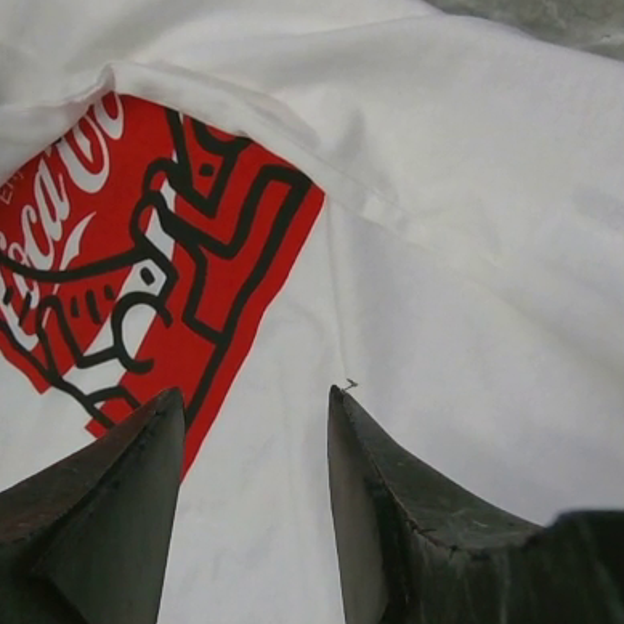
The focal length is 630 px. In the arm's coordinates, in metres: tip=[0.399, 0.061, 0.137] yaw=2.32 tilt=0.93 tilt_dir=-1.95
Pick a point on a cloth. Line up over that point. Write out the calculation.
Cloth: at (507, 230)
Where the gripper would land: (416, 356)
Error right in the picture ≈ 0.034 m
Error up in the picture ≈ 0.049 m
Picture right, in the arm's axes = (cos(yaw), sin(yaw)) = (cos(2.32), sin(2.32)) = (-0.681, 0.732)
Picture up, in the arm's axes = (-sin(yaw), cos(yaw)) = (-0.732, -0.681)
Move = error right × picture right + error up × picture up = 0.034 × (-0.681, 0.732) + 0.049 × (-0.732, -0.681) = (-0.059, -0.008) m
New position = tip + move = (0.399, 0.061) + (-0.059, -0.008) = (0.340, 0.053) m
Distance to move = √((-0.059)² + (-0.008)²) = 0.060 m
Lined up before the move (within 0.02 m)? 0.060 ≥ 0.02, so no
